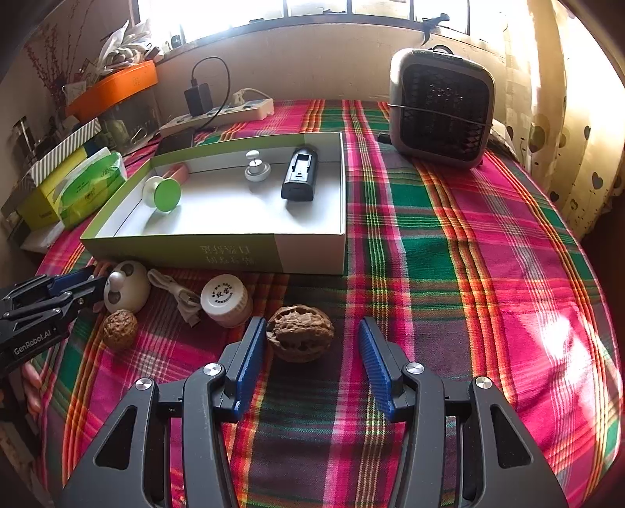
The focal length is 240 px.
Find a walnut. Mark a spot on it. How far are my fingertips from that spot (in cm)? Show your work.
Where the fingertips would meet: pixel (312, 328), depth ≈ 12.9 cm
Walnut: pixel (300, 332), depth ≈ 10.3 cm
Ahead = object depth - fingertip depth = 10.3 - 12.9 = -2.6 cm
Right of the fingertips ≈ -0.6 cm
Down from the fingertips ≈ -0.6 cm
Distance = √(ahead² + right² + down²) = √((-2.6)² + (-0.6)² + (-0.6)²) = 2.7 cm
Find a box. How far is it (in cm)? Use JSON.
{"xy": [226, 223], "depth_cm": 18.9}
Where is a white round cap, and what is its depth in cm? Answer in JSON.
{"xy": [224, 299], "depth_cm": 12.3}
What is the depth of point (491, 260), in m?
0.15
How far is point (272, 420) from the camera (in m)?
0.10
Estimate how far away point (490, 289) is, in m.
0.13
